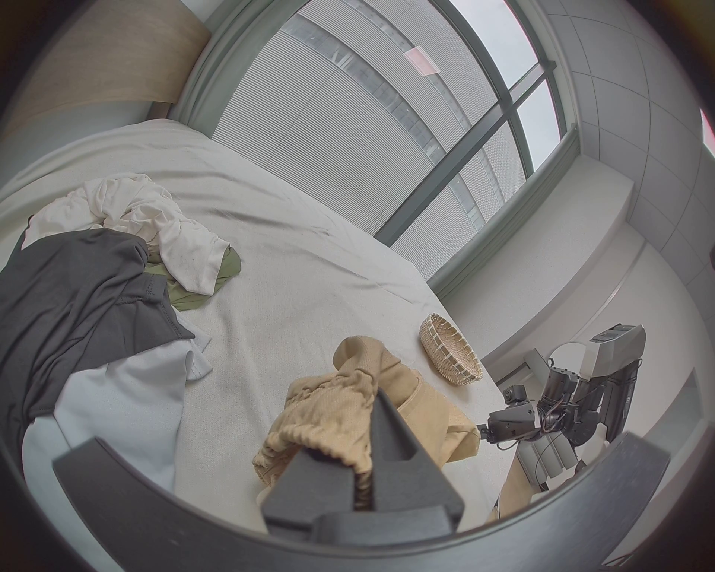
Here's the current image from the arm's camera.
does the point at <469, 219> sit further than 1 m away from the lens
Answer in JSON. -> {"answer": true}
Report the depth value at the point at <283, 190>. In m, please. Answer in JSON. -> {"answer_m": 0.79}
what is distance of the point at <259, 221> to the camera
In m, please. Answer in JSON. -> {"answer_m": 0.46}
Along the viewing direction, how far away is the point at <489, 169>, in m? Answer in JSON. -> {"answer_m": 1.27}
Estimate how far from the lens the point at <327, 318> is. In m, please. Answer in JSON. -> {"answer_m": 0.39}
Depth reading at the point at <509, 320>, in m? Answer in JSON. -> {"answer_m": 1.56}
